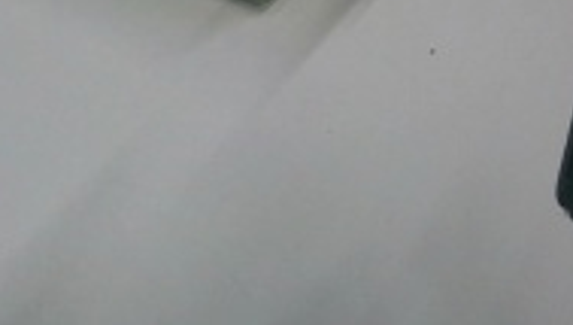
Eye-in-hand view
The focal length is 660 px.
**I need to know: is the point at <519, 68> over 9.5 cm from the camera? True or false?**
True

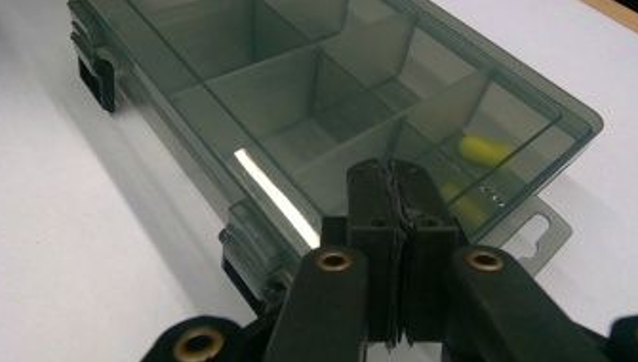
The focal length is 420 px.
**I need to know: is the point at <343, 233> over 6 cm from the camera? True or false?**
True

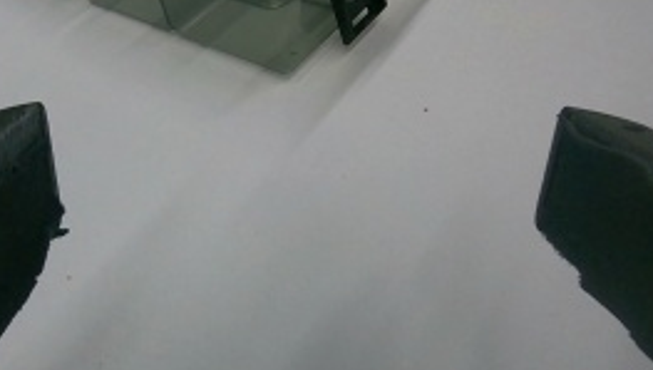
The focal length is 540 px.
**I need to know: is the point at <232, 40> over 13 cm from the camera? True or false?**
True

